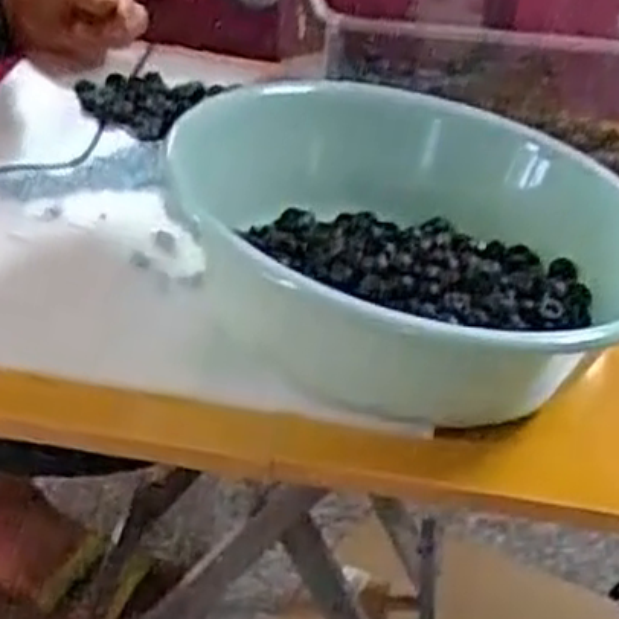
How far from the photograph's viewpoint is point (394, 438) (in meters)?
0.636

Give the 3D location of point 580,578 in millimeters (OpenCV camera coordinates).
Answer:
(324, 322, 1322)

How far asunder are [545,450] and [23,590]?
71.7cm

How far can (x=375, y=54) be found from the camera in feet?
4.098

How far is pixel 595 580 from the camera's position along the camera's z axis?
4.326 ft

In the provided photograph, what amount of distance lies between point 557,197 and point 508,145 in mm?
50

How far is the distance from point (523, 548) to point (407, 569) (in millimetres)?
149

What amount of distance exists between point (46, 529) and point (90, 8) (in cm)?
53.2

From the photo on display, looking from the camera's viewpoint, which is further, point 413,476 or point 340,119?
point 340,119

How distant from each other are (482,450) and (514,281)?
4.99 inches

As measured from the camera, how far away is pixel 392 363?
58.5 centimetres

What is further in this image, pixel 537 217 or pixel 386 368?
pixel 537 217

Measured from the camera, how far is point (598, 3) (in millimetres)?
1167

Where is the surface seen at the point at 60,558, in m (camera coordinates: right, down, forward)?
(-0.261, 0.261, 1.180)

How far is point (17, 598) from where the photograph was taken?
1173 millimetres

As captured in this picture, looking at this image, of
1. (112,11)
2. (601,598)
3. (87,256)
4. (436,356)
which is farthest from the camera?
(601,598)

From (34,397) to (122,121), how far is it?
409 millimetres

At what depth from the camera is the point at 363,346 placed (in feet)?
1.901

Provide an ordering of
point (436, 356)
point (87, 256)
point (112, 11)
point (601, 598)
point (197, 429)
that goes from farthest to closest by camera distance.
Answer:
point (601, 598) > point (112, 11) > point (87, 256) > point (197, 429) > point (436, 356)

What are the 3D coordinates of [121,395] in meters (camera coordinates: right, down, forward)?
(-0.106, 0.049, 0.640)

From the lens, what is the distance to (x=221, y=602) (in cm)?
117.0

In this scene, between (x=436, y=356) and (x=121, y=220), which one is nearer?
(x=436, y=356)

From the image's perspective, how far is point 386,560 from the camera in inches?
52.41
